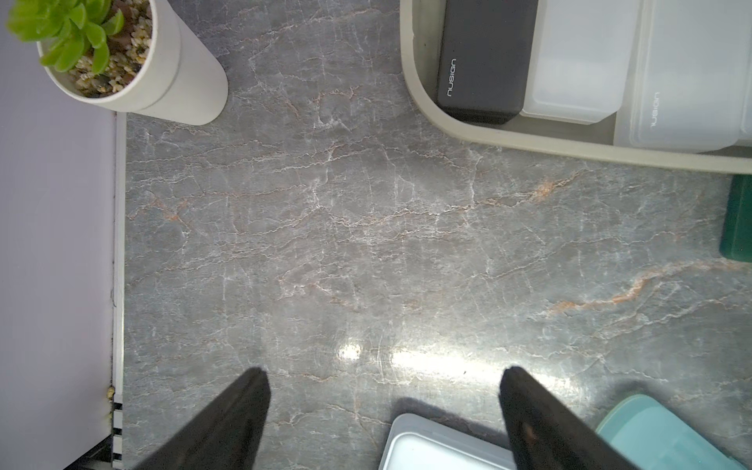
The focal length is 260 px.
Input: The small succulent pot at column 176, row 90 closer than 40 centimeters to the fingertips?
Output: yes
